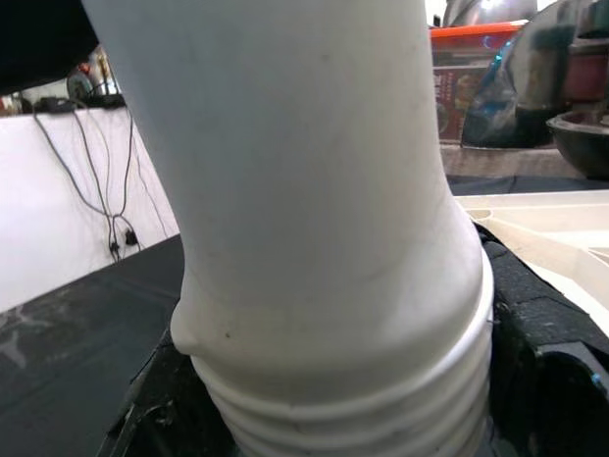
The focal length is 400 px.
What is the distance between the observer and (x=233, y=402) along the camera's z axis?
0.06 m

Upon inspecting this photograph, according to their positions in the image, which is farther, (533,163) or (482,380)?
(533,163)

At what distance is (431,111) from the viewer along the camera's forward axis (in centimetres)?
6.0

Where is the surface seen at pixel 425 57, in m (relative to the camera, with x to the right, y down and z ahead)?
(0.017, -0.024, 0.056)

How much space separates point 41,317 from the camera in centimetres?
35.2

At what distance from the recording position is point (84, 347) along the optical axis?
30.8 cm

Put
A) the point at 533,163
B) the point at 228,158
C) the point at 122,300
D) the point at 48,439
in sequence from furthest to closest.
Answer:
the point at 533,163
the point at 122,300
the point at 48,439
the point at 228,158

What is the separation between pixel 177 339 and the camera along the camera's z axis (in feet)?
0.22

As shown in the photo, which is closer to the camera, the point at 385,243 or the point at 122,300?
the point at 385,243

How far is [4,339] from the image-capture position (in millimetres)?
324

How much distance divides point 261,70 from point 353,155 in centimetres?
1.6

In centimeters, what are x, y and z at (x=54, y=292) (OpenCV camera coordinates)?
(-24.7, 6.3, 39.2)

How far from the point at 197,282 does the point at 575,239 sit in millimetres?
442

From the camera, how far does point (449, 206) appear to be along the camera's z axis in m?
0.06

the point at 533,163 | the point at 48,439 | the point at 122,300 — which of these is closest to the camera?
the point at 48,439

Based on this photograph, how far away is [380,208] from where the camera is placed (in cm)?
5.7

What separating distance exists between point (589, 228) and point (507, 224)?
0.320ft

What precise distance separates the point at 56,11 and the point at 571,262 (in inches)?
15.33

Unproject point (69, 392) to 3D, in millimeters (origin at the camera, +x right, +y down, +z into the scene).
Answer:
(-155, 108, 262)

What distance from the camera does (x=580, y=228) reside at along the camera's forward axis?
1.373ft

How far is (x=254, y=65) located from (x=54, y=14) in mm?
36

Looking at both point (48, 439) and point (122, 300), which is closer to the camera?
point (48, 439)
